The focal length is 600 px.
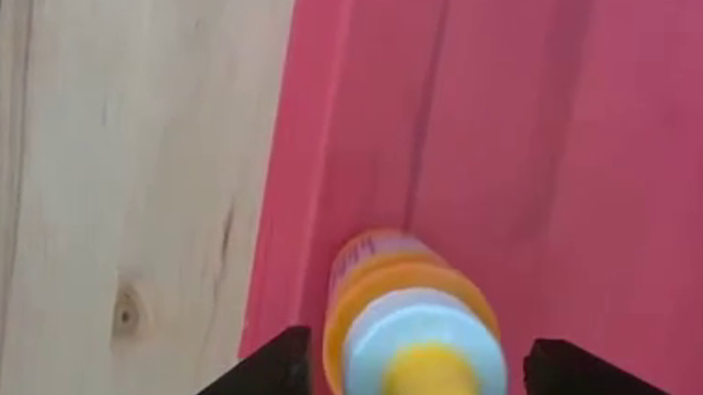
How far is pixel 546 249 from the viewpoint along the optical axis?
0.19 metres

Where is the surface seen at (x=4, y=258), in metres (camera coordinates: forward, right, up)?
(0.186, -0.106, -0.019)

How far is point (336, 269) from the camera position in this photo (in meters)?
0.17

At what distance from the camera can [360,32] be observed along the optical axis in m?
0.19

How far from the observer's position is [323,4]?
0.18m

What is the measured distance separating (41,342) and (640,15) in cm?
21.3

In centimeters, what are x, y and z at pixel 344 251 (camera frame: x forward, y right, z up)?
(17.9, -0.2, -1.6)

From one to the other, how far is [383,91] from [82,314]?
0.12 m

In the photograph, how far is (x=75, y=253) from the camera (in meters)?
0.19

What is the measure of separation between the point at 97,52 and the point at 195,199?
0.05 meters

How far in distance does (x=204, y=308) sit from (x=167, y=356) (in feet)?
0.07

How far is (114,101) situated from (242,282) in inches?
2.62

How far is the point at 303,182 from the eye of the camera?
187 millimetres

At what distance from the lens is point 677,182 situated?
19.1 centimetres

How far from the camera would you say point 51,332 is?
0.19 meters

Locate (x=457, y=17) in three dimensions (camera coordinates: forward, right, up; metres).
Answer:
(0.186, 0.032, 0.054)

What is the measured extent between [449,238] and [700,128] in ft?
0.29

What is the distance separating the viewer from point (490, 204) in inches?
7.45
